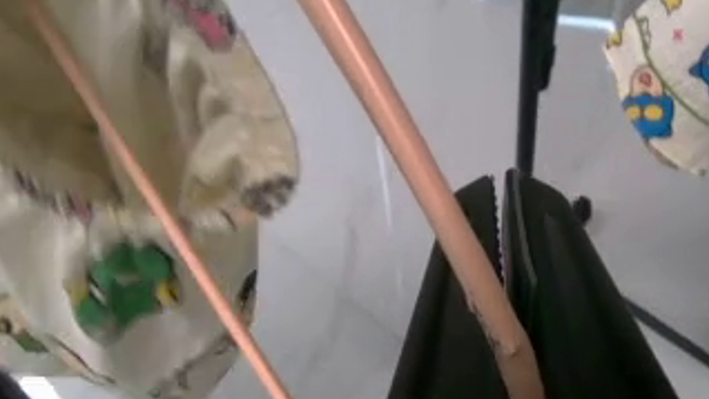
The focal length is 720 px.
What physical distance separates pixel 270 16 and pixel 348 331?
795 millimetres

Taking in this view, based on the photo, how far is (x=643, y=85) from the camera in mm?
469

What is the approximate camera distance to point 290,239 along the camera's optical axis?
1316 millimetres

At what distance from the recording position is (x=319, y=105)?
1.48m

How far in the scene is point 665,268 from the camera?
1172 mm

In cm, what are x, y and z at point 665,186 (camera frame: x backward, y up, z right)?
(-126.2, 2.5, 56.6)

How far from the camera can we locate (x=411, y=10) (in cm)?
162.1

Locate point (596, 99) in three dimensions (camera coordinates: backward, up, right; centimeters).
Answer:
(-140.2, 20.1, 48.2)

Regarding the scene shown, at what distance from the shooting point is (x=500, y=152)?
4.469ft

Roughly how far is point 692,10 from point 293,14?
1.30 m

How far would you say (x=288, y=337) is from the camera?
3.970 ft

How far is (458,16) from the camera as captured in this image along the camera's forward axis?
1.59 m

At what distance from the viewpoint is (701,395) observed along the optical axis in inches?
40.84

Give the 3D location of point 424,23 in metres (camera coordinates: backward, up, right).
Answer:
(-1.591, 0.387, 0.157)

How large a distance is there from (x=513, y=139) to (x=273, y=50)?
0.57m

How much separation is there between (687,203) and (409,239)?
503 millimetres

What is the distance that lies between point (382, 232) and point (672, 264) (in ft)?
1.66
